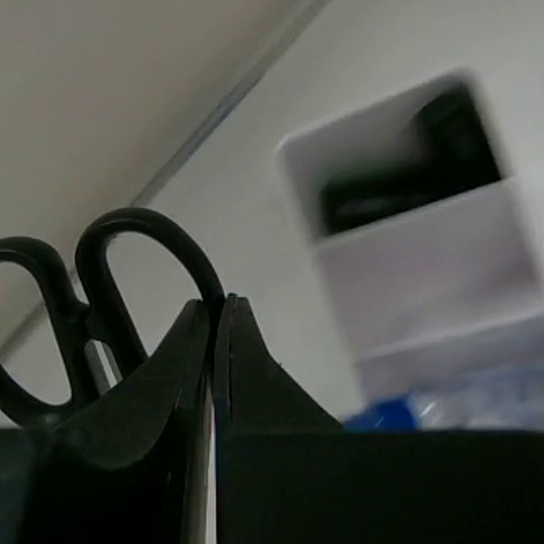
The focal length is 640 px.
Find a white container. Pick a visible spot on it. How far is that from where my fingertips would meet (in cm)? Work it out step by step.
Where the fingertips would meet: at (220, 313), depth ≈ 14.9 cm
White container: at (437, 294), depth ≈ 29.8 cm
Ahead = object depth - fingertip depth = 29.8 - 14.9 = 14.9 cm
Right of the fingertips ≈ 9.5 cm
Down from the fingertips ≈ 1.1 cm
Distance = sqrt(ahead^2 + right^2 + down^2) = sqrt(14.9^2 + 9.5^2 + 1.1^2) = 17.7 cm
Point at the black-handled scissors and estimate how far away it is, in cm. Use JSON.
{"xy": [104, 319], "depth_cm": 14.8}
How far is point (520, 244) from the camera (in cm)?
27.2
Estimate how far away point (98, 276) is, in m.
0.150
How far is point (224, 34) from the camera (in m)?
0.493
